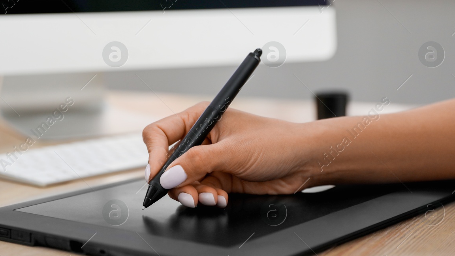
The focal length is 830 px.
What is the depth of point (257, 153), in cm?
62.2
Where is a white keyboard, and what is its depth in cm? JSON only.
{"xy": [65, 160], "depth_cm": 80.6}
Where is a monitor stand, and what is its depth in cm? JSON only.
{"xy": [55, 96], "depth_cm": 105.8}
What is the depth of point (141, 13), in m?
0.898
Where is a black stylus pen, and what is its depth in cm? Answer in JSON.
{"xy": [207, 121], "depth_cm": 62.9}
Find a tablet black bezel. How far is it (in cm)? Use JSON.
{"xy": [212, 254], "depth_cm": 50.8}
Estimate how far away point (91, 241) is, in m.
0.532
